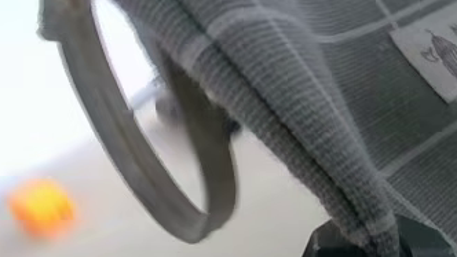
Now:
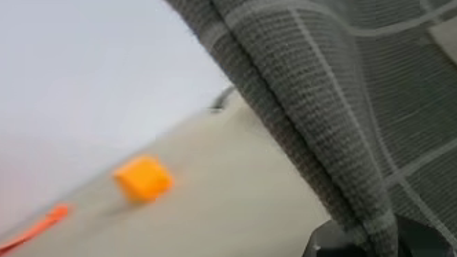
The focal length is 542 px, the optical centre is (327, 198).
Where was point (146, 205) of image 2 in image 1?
[48, 238]
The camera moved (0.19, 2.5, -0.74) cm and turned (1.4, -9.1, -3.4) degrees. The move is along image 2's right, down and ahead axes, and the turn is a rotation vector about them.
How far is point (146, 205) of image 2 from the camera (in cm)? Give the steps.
In image 1: (48, 238)
Lens distortion: small
Without the rotation = (48, 238) rotated by (-1.4, 9.1, 3.4) degrees = (147, 235)
Disparity in y = 235 - 205 = 30 px
Pixels from centre = 235 - 198 = 37 px
Depth = (focal length · move down - pixels from centre · move ahead) / disparity = (542 · 2.5 - 37 · (-0.74)) / 30 = (1355 - (-27.38)) / 30 = 1382.38 / 30 = 46.1 cm
